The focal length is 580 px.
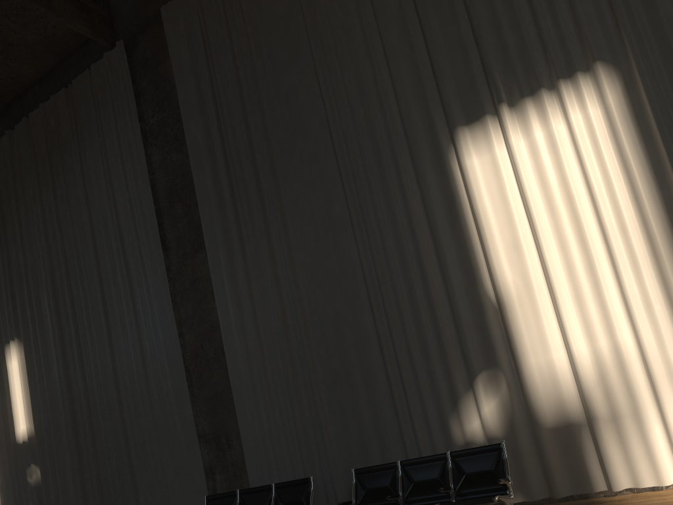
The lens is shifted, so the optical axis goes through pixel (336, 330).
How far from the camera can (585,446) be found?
6.09 metres

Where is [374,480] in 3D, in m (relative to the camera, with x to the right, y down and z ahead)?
(0.43, 1.68, 6.49)

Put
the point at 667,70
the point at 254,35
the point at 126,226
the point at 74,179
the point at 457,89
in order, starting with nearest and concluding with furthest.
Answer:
1. the point at 667,70
2. the point at 457,89
3. the point at 254,35
4. the point at 126,226
5. the point at 74,179

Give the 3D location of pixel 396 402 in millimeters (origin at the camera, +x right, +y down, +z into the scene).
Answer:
(745, 893, 7160)

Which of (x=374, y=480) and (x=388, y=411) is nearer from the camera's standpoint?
(x=374, y=480)

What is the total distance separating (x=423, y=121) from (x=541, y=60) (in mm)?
1465

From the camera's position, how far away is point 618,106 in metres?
6.00

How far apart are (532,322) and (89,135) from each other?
28.1 feet

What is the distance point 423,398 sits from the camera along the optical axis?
701cm

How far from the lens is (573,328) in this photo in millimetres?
6151

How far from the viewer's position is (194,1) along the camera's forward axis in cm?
921

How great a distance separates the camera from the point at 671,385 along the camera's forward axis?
18.7 ft

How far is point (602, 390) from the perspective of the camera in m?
6.04

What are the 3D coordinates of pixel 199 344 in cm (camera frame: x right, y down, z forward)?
(-218, 22, 920)

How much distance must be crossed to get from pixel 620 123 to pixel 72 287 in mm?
9265

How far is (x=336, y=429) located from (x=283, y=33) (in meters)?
5.66

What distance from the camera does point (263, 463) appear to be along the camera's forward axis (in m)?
8.24

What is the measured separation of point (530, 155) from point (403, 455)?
384 centimetres

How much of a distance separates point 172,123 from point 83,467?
6.23 m

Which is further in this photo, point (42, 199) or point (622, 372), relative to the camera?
point (42, 199)

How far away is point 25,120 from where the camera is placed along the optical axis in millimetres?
11578

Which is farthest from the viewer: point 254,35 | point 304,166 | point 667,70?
point 254,35

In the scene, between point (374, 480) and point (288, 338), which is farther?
point (288, 338)
